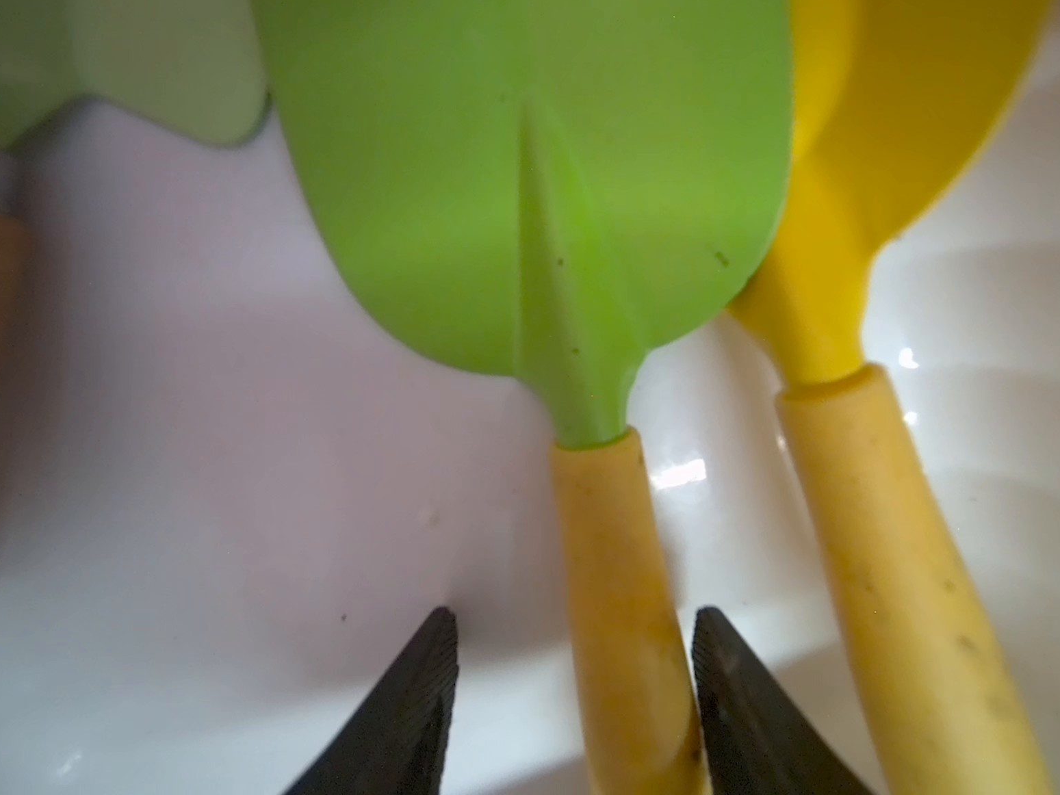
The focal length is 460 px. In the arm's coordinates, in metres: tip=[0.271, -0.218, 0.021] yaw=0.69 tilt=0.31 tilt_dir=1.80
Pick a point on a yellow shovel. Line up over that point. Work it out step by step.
Yellow shovel: at (909, 543)
Where the gripper would land: (573, 637)
Offset right in the picture: about 0.045 m
Offset up in the picture: about 0.033 m
Picture right, in the arm's axes = (cos(yaw), sin(yaw)) = (cos(0.69), sin(0.69)) = (0.771, 0.637)
Picture up, in the arm's axes = (-sin(yaw), cos(yaw)) = (-0.637, 0.771)
Move = offset right * picture right + offset up * picture up = 0.045 * (0.771, 0.637) + 0.033 * (-0.637, 0.771) = (0.014, 0.054) m
New position = tip + move = (0.271, -0.218) + (0.014, 0.054) = (0.285, -0.164) m
Distance to move = sqrt(0.014^2 + 0.054^2) = 0.056 m
Lined up before moving (within 0.02 m)? 0.056 >= 0.02, so no
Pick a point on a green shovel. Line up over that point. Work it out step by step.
Green shovel: at (540, 209)
Where the gripper would land: (573, 637)
Offset right in the picture: about -0.006 m
Offset up in the picture: about 0.078 m
Picture right, in the arm's axes = (cos(yaw), sin(yaw)) = (cos(0.69), sin(0.69)) = (0.771, 0.637)
Picture up, in the arm's axes = (-sin(yaw), cos(yaw)) = (-0.637, 0.771)
Move = offset right * picture right + offset up * picture up = -0.006 * (0.771, 0.637) + 0.078 * (-0.637, 0.771) = (-0.054, 0.056) m
New position = tip + move = (0.271, -0.218) + (-0.054, 0.056) = (0.217, -0.162) m
Distance to move = sqrt((-0.054)^2 + 0.056^2) = 0.078 m
Lined up before moving (within 0.02 m)? 0.078 >= 0.02, so no
